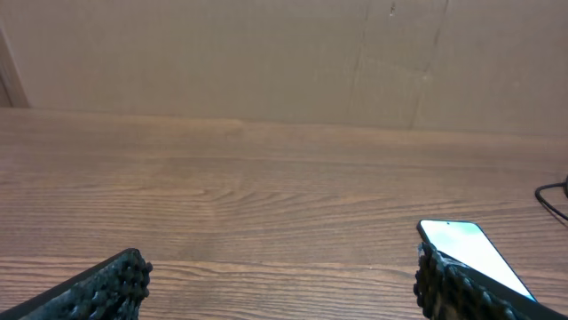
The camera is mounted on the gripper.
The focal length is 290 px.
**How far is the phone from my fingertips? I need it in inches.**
12.7 in

